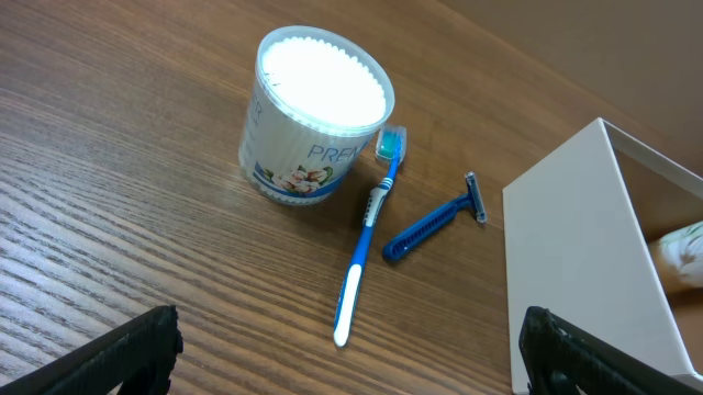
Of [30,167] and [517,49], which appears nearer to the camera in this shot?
[30,167]

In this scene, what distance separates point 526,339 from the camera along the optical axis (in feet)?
0.304

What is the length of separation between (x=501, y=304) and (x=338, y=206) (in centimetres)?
14.2

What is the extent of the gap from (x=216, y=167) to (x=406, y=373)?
6.86 inches

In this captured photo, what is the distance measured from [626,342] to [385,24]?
0.391m

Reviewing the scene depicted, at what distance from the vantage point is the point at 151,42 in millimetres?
267

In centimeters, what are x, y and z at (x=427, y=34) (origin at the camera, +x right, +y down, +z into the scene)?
(9.7, -21.2, 45.9)

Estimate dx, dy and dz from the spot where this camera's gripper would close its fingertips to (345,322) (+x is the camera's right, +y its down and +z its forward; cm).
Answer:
(-0.3, 3.7, 10.9)

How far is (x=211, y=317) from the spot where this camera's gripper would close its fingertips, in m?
0.118

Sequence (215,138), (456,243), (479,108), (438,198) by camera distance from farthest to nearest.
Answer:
(479,108), (438,198), (456,243), (215,138)

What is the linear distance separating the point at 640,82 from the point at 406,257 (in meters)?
0.574

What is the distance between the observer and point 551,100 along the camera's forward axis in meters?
0.505

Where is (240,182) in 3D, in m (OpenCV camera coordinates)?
(-0.074, -0.010, 0.233)

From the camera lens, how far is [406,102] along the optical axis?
0.359 metres

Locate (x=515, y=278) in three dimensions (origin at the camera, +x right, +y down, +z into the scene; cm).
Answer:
(12.5, 6.1, 27.3)

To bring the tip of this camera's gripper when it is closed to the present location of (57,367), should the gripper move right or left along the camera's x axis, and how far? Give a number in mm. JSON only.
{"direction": "left", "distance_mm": 51}

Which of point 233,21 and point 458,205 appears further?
point 233,21

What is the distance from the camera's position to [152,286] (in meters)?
0.180

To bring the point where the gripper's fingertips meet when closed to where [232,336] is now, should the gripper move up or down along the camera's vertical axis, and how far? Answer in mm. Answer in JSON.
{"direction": "down", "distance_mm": 38}

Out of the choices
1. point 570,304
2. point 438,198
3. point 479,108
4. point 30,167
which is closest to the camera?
point 30,167

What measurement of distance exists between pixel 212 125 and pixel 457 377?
0.232m

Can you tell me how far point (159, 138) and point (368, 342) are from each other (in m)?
0.182

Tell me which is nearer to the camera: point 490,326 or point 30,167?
point 30,167

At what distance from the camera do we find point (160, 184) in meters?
0.211

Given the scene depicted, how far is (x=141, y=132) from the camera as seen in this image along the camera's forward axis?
224 mm

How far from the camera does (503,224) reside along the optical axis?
0.316m

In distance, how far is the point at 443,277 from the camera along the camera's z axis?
0.847 feet
